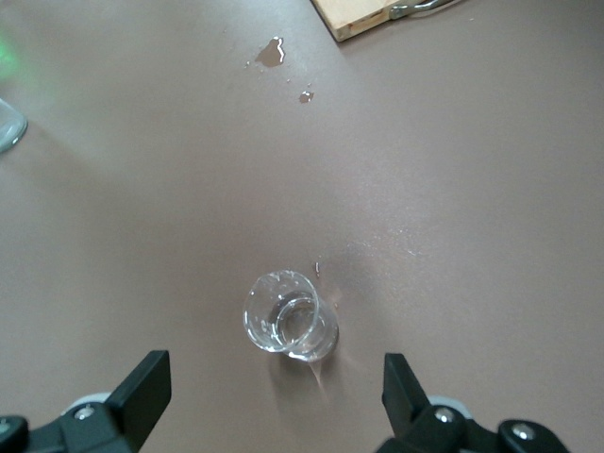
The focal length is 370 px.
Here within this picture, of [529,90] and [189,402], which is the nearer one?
[189,402]

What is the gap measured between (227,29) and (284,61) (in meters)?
0.127

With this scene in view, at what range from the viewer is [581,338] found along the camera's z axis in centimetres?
21.3

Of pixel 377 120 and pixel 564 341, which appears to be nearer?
pixel 564 341

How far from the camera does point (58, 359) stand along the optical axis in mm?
321

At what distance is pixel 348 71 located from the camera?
375 mm

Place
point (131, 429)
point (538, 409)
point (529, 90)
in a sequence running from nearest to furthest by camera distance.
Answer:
point (131, 429) < point (538, 409) < point (529, 90)

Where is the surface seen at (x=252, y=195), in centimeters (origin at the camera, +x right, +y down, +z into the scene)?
(-4.8, -3.0, 33.8)

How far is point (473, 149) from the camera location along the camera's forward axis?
0.292 metres

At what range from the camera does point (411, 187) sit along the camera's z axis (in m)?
0.292

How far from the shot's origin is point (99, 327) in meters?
0.323

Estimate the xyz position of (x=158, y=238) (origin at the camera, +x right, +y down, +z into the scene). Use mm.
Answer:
(-140, 10, 350)

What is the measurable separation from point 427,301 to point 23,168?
53.0 centimetres

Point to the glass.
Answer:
[288, 316]

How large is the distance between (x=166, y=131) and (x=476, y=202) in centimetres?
33.8

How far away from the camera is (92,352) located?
0.313 meters

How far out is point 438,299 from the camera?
0.247 m

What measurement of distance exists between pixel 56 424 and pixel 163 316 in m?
0.212
